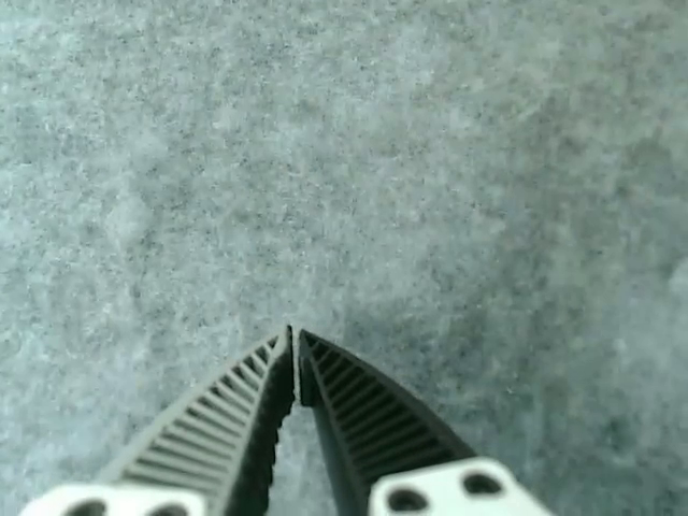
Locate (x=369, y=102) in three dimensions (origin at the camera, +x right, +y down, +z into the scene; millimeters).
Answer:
(9, -55, 169)

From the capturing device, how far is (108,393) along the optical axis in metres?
0.153

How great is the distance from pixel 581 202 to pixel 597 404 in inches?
2.41

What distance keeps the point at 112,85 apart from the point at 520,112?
0.146 m

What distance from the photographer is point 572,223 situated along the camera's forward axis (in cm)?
15.2

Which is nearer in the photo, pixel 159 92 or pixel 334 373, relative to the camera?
pixel 334 373

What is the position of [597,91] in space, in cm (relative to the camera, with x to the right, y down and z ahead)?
(8.5, -5.6, 16.3)

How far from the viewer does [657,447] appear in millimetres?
135

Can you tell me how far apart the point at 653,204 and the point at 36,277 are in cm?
20.2

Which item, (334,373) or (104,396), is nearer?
(334,373)

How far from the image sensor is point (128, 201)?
0.168m

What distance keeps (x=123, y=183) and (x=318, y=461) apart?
4.47 inches

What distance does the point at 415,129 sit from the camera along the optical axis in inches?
6.50

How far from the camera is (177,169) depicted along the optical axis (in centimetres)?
16.9

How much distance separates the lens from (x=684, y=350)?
14.0cm

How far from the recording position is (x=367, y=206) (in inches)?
6.30

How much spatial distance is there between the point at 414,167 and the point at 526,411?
83 millimetres

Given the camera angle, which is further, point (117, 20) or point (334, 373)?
point (117, 20)

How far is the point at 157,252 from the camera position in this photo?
16.3 cm

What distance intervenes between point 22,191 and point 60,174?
0.015 m

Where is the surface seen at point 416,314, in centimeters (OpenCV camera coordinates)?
(2.3, 1.7, 15.0)
